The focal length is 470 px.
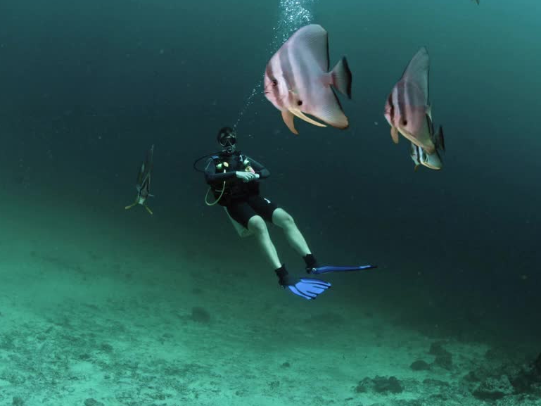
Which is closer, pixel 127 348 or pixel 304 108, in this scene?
pixel 304 108

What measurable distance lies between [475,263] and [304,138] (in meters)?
36.5

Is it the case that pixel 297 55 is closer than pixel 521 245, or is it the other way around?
pixel 297 55

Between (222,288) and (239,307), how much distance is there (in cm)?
181

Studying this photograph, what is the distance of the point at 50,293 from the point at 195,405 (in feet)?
22.1

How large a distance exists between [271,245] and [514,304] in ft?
49.1

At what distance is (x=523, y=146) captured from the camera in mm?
49386

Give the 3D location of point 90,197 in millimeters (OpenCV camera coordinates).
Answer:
(-11271, -380, 30401)

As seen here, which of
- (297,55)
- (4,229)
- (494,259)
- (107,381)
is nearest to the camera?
(297,55)

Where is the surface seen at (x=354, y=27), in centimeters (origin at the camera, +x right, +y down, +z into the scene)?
(1071, -2215, 5831)

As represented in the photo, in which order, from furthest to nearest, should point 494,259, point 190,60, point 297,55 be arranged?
point 190,60 → point 494,259 → point 297,55

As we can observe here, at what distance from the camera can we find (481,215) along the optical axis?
35.5 m

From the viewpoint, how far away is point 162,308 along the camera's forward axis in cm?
1281

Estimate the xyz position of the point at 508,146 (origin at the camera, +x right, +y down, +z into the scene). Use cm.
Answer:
(2609, -625, 4991)

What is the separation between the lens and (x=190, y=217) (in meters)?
27.4

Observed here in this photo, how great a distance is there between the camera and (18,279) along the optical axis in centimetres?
1296

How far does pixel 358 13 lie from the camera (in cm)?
5823

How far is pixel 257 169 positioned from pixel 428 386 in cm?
543

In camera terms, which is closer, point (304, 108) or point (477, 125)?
point (304, 108)

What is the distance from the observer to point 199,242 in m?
21.8

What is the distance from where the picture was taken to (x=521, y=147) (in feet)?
161

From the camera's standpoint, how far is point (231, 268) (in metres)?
18.3

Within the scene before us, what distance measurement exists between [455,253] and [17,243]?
23.3 metres
